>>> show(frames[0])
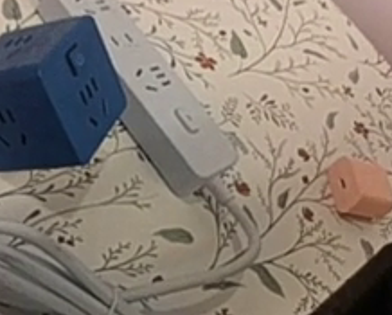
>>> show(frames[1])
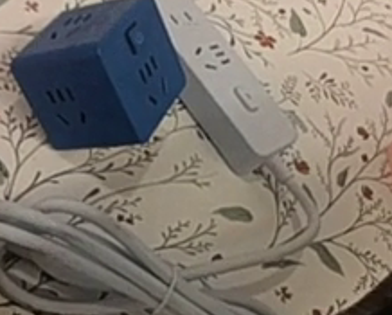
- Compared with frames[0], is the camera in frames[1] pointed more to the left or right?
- left
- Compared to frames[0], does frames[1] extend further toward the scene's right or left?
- left
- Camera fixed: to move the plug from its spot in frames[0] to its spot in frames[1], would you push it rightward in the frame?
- yes
